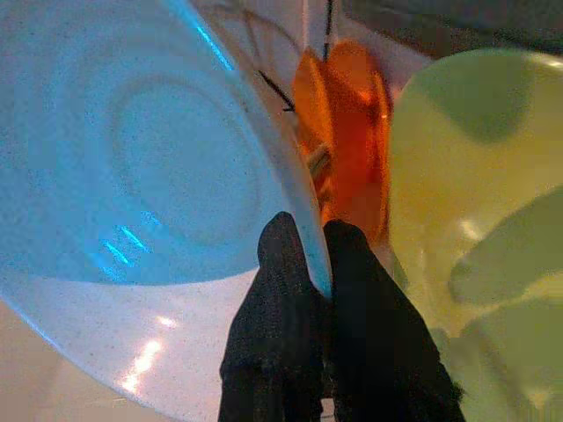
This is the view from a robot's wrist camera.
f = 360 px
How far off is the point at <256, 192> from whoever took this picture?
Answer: around 12.5 centimetres
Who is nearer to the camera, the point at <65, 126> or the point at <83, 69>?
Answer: the point at <83, 69>
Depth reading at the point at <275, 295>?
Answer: around 6.6 centimetres
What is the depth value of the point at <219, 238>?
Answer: around 15.3 centimetres
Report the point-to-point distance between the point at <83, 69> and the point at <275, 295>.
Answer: around 10.9 centimetres
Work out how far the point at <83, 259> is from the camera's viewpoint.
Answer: around 17.8 centimetres
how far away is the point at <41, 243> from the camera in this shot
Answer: around 17.1 centimetres
